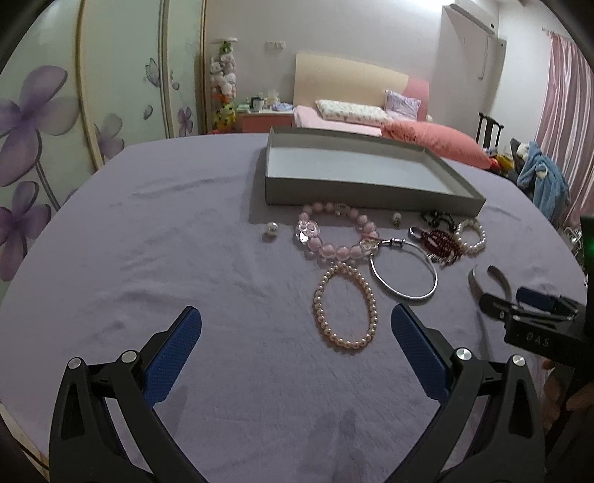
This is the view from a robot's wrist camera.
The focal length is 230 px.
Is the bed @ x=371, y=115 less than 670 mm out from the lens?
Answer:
no
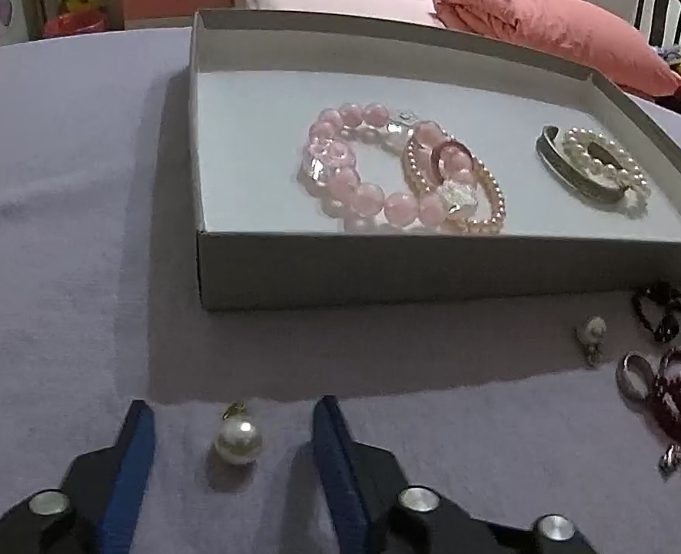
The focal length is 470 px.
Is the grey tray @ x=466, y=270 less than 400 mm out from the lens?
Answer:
yes
